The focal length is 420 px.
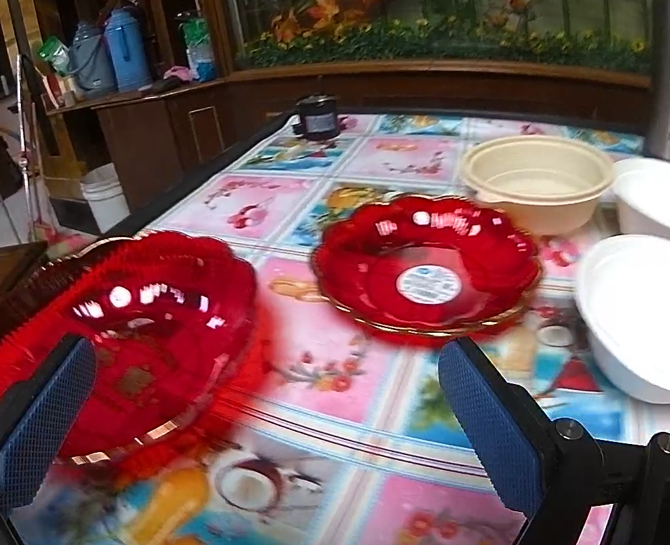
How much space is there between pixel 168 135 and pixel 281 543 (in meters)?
1.495

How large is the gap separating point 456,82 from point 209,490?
1.225 metres

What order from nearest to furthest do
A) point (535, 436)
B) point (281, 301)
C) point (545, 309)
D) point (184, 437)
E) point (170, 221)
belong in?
point (535, 436) < point (184, 437) < point (545, 309) < point (281, 301) < point (170, 221)

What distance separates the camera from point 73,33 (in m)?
1.512

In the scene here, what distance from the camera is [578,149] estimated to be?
340mm

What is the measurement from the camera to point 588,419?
18.8 cm

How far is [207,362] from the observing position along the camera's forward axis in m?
0.237

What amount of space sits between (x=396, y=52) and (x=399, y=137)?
0.810 m

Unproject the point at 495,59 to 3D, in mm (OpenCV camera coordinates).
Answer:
(514, -618, 1078)

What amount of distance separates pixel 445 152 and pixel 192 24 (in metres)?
1.184

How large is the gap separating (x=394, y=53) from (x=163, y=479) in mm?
1304

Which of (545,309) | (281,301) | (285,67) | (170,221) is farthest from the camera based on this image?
(285,67)

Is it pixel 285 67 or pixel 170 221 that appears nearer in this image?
pixel 170 221

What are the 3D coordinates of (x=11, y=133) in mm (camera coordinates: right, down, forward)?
(-2817, -1182, 2688)

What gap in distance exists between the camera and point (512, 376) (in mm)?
221

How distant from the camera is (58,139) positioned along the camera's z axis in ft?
5.589

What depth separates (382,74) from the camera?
117.3 centimetres

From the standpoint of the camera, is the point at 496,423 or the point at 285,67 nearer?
the point at 496,423

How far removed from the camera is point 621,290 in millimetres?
241

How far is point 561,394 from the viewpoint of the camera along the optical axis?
205mm

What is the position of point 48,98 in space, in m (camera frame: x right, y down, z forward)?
(-1.351, -0.815, 1.511)

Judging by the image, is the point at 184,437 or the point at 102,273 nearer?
the point at 184,437

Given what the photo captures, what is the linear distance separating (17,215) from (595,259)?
3.261 m
